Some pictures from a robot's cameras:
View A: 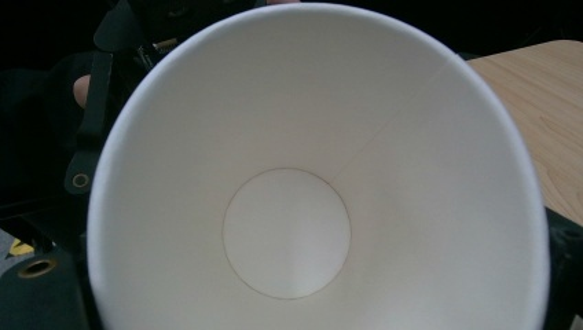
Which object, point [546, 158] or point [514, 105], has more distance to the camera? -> point [514, 105]
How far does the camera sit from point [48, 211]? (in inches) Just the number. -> 12.7
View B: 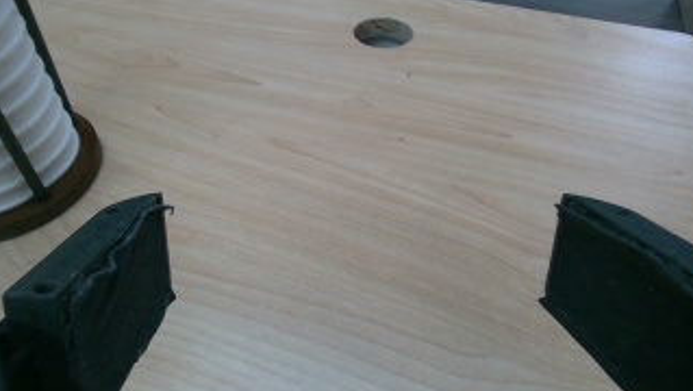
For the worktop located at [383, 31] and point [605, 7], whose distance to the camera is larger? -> point [605, 7]
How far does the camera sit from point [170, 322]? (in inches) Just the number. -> 8.4
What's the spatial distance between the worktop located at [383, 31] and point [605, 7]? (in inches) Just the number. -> 68.4
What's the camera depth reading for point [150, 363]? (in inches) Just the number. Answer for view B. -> 7.9
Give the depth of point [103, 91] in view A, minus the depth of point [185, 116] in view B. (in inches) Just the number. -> -7.9
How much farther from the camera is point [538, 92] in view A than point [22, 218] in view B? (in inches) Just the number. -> 4.7
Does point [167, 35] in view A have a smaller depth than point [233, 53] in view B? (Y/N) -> Y
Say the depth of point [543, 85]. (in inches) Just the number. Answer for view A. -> 14.4
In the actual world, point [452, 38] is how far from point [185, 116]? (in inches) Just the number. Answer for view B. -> 8.8
